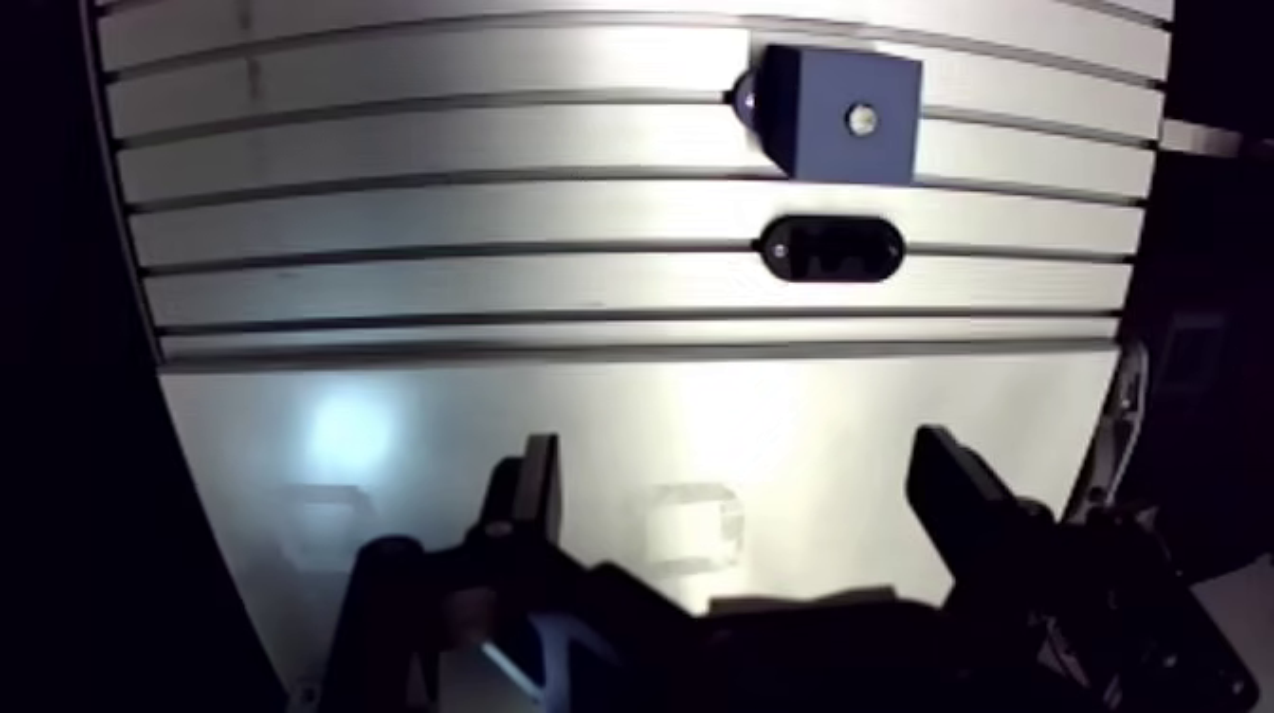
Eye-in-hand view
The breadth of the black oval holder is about 4.5 centimeters.
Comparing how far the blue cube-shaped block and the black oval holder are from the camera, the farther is the black oval holder.
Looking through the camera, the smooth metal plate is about 51.9 centimeters away.
